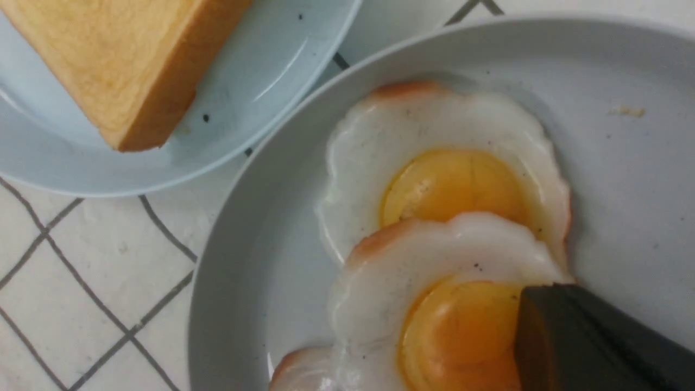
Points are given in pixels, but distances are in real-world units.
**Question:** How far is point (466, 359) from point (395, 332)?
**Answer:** 0.019 m

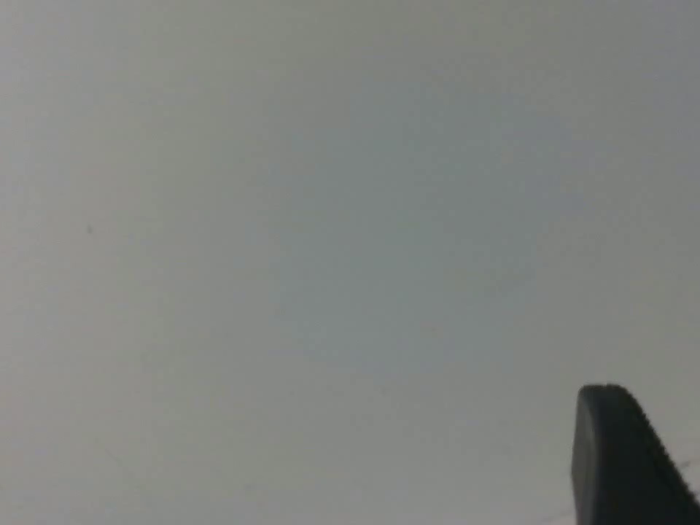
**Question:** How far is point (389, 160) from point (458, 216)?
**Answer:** 0.075 m

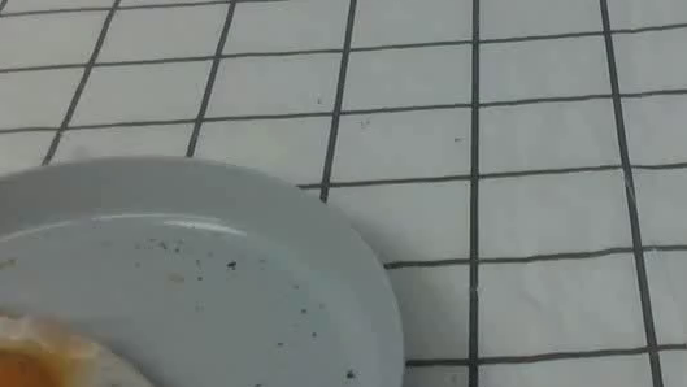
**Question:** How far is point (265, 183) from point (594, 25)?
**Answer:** 0.148 m

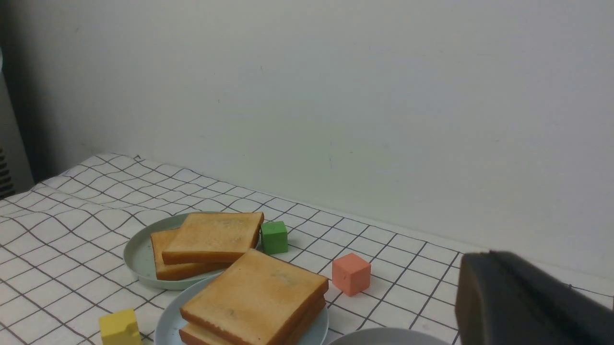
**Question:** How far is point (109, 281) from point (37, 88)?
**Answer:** 0.753 m

